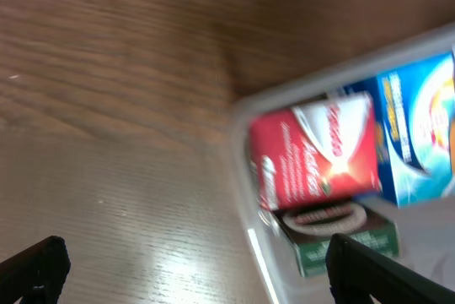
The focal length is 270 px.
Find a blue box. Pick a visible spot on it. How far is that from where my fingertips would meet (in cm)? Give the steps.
Where the fingertips would meet: at (188, 249), depth ≈ 9.5 cm
Blue box: at (412, 91), depth ≈ 19.2 cm
Forward = object depth - fingertip depth = 19.2 - 9.5 = 9.7 cm
Right of the fingertips ≈ 15.8 cm
Down from the fingertips ≈ -7.7 cm
Total distance = sqrt(forward^2 + right^2 + down^2) = sqrt(9.7^2 + 15.8^2 + (-7.7)^2) = 20.1 cm
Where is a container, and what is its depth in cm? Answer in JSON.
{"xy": [427, 223], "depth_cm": 23.3}
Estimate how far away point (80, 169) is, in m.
0.234
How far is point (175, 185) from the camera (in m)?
0.234
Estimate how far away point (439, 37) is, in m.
0.216
